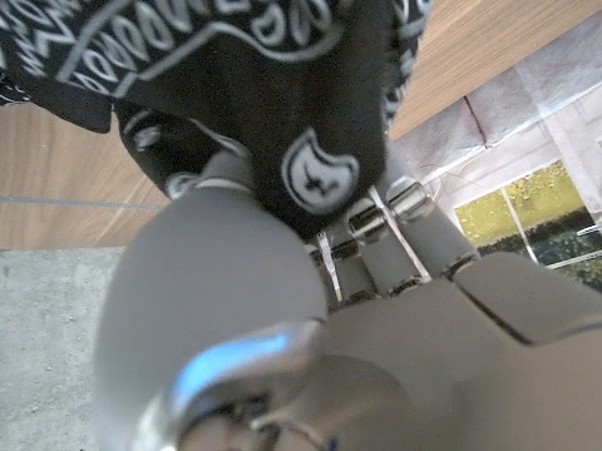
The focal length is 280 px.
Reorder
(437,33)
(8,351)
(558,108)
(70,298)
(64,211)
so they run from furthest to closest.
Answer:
1. (70,298)
2. (8,351)
3. (64,211)
4. (558,108)
5. (437,33)

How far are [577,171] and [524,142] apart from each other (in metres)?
0.074

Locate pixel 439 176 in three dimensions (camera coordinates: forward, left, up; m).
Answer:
(0.477, -0.249, 0.081)

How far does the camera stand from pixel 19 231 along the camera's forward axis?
523 millimetres

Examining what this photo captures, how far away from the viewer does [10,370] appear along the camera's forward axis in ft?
1.848

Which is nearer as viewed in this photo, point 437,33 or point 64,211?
point 437,33

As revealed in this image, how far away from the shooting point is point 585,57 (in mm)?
340

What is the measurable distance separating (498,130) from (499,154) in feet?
0.113

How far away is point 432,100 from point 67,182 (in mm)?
547

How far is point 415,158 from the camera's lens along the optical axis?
20.24 inches

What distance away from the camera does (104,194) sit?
1.557 ft

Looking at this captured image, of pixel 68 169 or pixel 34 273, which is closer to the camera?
pixel 68 169

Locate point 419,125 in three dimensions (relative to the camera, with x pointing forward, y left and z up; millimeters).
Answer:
(510, -225, 173)

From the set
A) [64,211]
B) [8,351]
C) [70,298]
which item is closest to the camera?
[64,211]

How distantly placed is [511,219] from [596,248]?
10.1 centimetres

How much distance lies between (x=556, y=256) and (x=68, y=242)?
859 millimetres

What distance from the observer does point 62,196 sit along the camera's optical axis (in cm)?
45.2

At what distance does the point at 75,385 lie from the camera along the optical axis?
608 millimetres

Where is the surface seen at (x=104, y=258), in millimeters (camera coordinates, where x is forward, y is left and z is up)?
(695, 450, -72)

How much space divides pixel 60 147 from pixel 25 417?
1.663 feet

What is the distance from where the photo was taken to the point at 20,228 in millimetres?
515

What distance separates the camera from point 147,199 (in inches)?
20.44
